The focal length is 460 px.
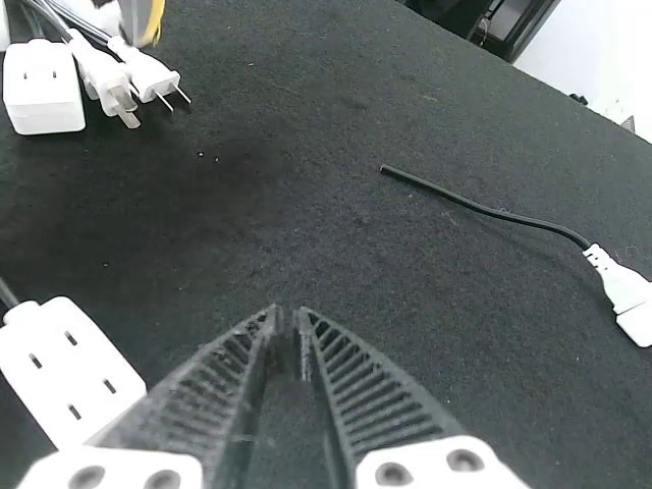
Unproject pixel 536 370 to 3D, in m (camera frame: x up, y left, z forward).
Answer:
(-0.063, -0.103, 0.222)

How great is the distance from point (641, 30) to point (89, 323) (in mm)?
1699

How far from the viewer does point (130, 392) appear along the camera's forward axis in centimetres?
16.3

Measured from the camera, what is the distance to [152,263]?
0.19 m

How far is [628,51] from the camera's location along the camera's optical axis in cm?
140.4

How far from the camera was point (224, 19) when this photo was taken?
11.13 inches

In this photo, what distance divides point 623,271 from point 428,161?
0.401 feet

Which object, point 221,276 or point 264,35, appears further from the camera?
point 264,35

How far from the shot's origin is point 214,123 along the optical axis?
0.784 ft

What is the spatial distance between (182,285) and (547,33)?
1.71m

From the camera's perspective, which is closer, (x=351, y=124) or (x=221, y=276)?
(x=221, y=276)

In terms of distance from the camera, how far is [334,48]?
11.81 inches

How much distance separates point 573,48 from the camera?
4.938 ft

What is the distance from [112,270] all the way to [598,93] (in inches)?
67.47

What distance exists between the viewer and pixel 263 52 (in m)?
0.28

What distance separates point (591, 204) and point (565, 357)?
0.370 feet

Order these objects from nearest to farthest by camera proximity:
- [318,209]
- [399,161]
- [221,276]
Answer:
[221,276] < [318,209] < [399,161]

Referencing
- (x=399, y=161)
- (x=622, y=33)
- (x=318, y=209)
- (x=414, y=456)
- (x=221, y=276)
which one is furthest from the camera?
(x=622, y=33)

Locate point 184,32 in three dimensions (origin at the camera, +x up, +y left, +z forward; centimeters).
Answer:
(11.8, 7.8, 26.6)

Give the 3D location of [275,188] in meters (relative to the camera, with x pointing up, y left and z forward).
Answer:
(0.025, 0.022, 0.230)

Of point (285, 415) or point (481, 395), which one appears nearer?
point (285, 415)

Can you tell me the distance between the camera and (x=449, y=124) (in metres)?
0.29

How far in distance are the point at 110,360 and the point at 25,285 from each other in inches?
1.73
